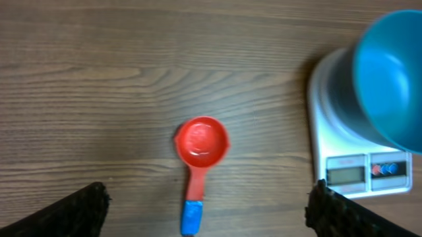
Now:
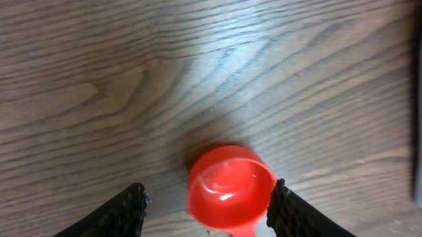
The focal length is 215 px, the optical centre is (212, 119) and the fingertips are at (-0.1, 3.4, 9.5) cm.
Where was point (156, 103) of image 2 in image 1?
[168, 87]
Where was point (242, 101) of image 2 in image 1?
[214, 98]
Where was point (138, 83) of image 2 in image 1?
[162, 75]
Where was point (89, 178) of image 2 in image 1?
[115, 120]
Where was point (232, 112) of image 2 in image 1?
[208, 103]
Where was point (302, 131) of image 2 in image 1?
[246, 125]
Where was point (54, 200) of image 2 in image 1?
[88, 127]
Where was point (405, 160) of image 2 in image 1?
[308, 162]
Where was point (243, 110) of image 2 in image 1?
[214, 103]
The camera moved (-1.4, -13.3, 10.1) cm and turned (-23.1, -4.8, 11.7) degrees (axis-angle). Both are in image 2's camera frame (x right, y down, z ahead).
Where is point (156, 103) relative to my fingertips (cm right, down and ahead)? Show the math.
Match in image 1: (168, 87)
Lens distortion: small
Corrected for the turn = (168, 87) rotated by (23.1, 4.8, -11.7) degrees = (166, -1)
Parallax in y = -1 − 103 = -104 px
Pixels from centre = -1 − 119 = -120 px
Depth = (focal length × move down − pixels from centre × move ahead) / parallax = (215 × (-13.3) − (-120) × 10.1) / (-104) = (-2859.5 − (-1212)) / (-104) = -1647.5 / (-104) = 15.8 cm
Right of the camera = (x − centre x) × depth / focal length = (156 − 212) × 15.8 / 215 = -4.1 cm
Down from the camera = (y − centre y) × depth / focal length = (103 − 119) × 15.8 / 215 = -1.2 cm
From the fingertips = (right, down, depth) − fingertips = (-4.1, -1.2, 15.8) − (-0.1, 3.4, 9.5) = (-4.0, -4.6, 6.3) cm
Between the fingers? no
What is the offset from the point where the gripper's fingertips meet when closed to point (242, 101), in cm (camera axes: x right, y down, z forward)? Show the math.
Match in image 1: (214, 98)
Lens distortion: small
Corrected for the turn = (214, 98) rotated by (23.1, 4.8, -11.7) degrees = (219, 0)
Parallax in y = 0 − 101 = -101 px
Pixels from centre = 0 − 119 = -119 px
Depth = (focal length × move down − pixels from centre × move ahead) / parallax = (215 × (-13.3) − (-119) × 10.1) / (-101) = (-2859.5 − (-1201.9)) / (-101) = -1657.6 / (-101) = 16.4 cm
Right of the camera = (x − centre x) × depth / focal length = (242 − 212) × 16.4 / 215 = 2.3 cm
Down from the camera = (y − centre y) × depth / focal length = (101 − 119) × 16.4 / 215 = -1.4 cm
From the fingertips = (right, down, depth) − fingertips = (2.3, -1.4, 16.4) − (-0.1, 3.4, 9.5) = (2.4, -4.8, 6.9) cm
Between the fingers? no
